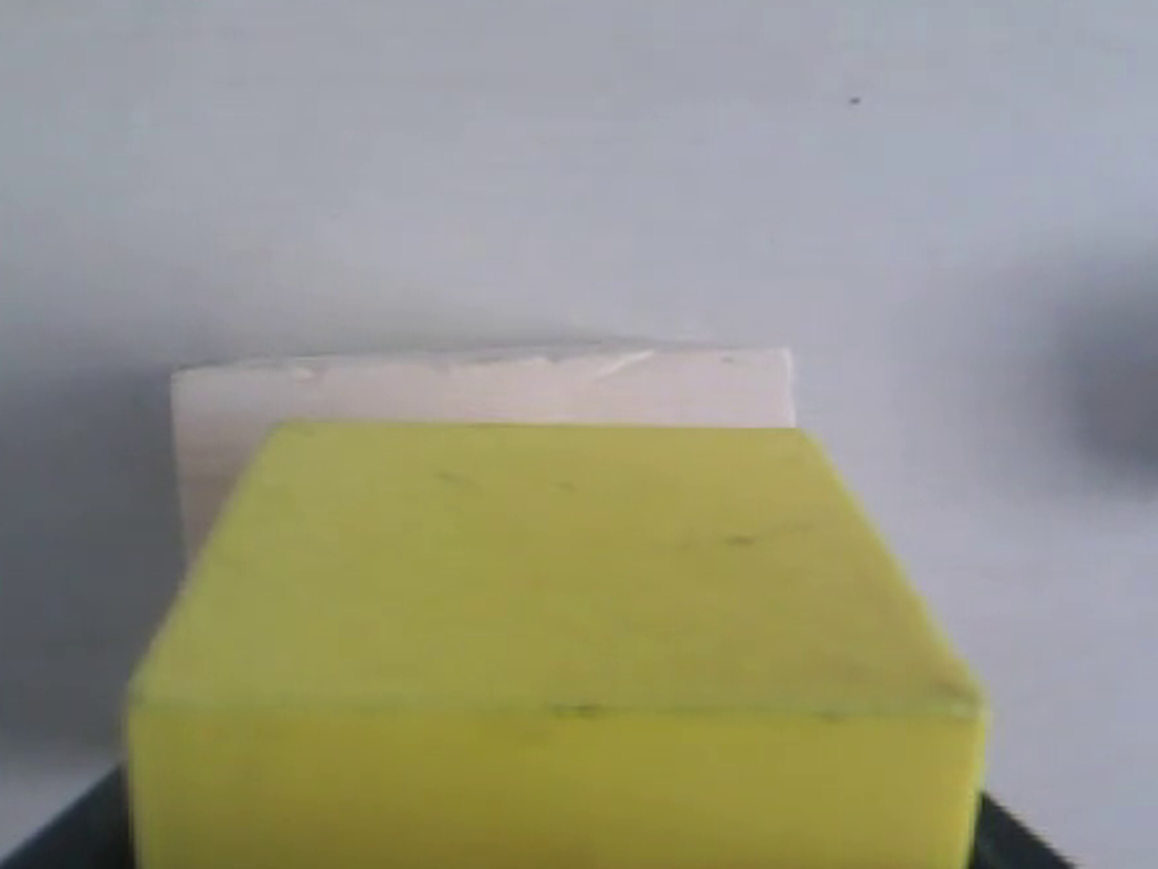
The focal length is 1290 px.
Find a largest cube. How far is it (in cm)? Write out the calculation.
Position in the image: (557, 744)
Edges: (135, 804), (972, 804)
Span in the image = 972 - 135 = 837 px
Real span ≈ 5.5 cm
Distance from the camera = focal length × real span / span in the image = 1290 × 5.5 / 837 = 8.5 cm
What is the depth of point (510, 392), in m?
0.166
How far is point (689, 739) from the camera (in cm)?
8.3
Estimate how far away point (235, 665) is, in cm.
8.6
